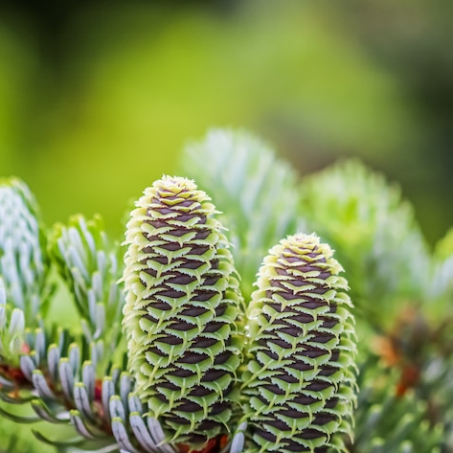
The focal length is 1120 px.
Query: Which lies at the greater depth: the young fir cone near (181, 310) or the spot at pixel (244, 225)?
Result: spot at pixel (244, 225)
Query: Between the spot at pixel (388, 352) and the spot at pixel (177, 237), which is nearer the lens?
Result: spot at pixel (177, 237)
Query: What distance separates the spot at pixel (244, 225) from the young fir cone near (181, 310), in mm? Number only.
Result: 81
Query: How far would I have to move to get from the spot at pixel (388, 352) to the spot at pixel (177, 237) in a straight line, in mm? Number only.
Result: 116
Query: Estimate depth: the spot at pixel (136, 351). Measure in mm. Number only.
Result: 237
